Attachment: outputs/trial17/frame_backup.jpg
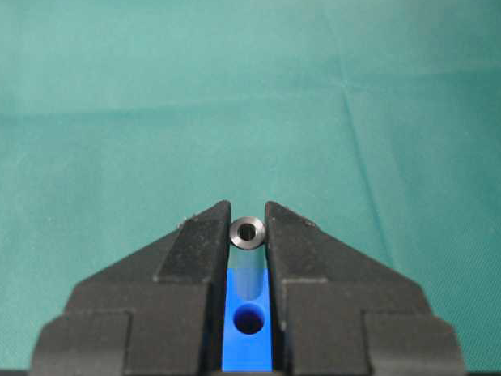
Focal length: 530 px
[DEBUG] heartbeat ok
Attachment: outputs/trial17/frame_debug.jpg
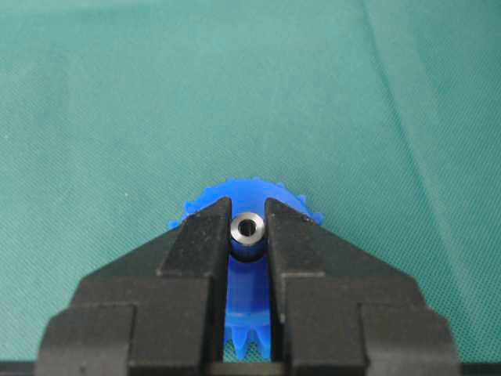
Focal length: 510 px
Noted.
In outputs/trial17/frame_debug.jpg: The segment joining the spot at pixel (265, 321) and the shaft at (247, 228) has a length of 3.6 cm.
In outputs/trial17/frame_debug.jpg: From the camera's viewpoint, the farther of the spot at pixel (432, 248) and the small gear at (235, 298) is the spot at pixel (432, 248).
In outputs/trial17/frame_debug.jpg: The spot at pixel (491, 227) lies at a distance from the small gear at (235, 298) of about 12.5 cm.
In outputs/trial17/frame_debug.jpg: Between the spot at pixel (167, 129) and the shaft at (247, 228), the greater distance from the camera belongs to the spot at pixel (167, 129).
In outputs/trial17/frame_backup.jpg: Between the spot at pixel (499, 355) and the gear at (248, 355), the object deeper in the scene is the spot at pixel (499, 355).
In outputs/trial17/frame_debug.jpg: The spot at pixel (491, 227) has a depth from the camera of 21.9 cm.
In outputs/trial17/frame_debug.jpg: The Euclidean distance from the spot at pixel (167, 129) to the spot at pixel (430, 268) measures 13.3 cm.
